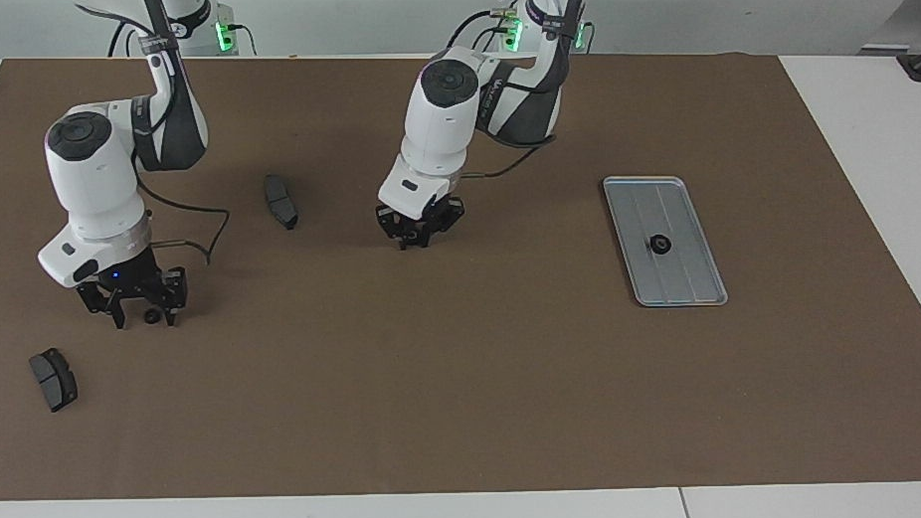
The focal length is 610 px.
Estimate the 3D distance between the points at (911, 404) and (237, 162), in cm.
108.5
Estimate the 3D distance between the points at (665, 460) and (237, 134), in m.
0.84
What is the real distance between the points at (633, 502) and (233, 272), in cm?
63.7
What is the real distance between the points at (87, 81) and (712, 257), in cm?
116.8
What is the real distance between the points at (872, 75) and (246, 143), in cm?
127.2
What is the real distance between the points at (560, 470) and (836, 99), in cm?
95.0
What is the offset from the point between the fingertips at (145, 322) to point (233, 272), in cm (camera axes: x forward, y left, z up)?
6.0, -11.5, 6.4
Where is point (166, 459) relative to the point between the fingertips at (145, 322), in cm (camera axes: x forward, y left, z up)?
-10.2, -6.6, -15.5
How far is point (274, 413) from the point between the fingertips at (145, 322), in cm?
23.6
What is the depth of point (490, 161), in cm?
109.8
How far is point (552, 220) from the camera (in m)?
1.02
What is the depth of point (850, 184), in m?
1.09
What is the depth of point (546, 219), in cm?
102.7
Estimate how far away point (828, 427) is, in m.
0.84
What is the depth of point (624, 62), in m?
1.24
